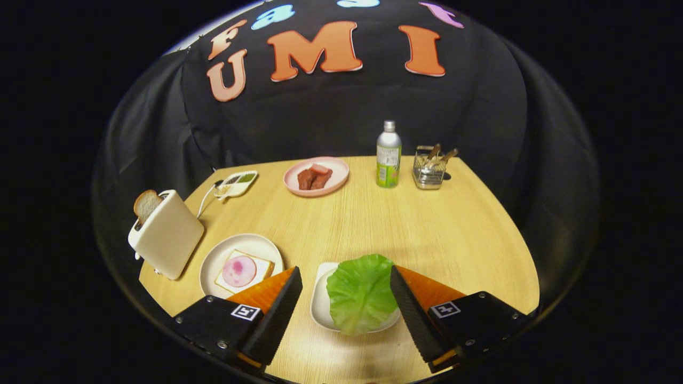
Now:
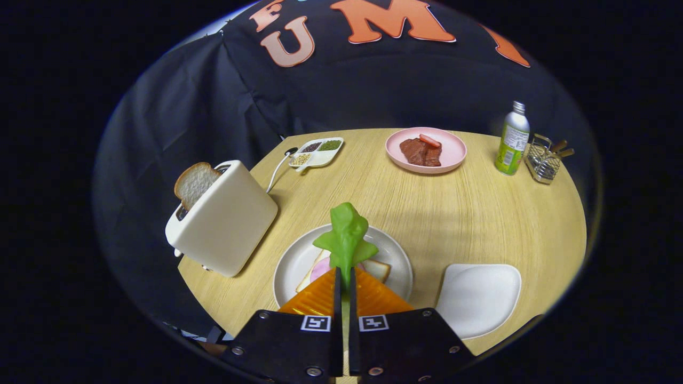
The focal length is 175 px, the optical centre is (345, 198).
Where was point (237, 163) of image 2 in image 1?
[173, 192]
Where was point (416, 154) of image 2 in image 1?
[304, 182]
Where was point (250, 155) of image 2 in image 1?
[186, 183]
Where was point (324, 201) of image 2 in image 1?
[235, 223]
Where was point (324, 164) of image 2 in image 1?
[239, 194]
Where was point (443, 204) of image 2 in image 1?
[319, 218]
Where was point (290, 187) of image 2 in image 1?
[214, 213]
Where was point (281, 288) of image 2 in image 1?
[204, 283]
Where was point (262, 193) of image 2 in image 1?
[193, 217]
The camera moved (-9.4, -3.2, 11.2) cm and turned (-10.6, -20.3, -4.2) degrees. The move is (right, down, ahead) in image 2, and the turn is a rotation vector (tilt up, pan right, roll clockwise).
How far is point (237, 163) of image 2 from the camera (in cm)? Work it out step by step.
Same point in image 1: (173, 192)
Lens distortion: too large to triangulate
Estimated depth ~ 27.1 cm
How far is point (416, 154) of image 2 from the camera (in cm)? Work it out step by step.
Same point in image 1: (304, 182)
Lens distortion: too large to triangulate
Estimated depth ~ 34.9 cm
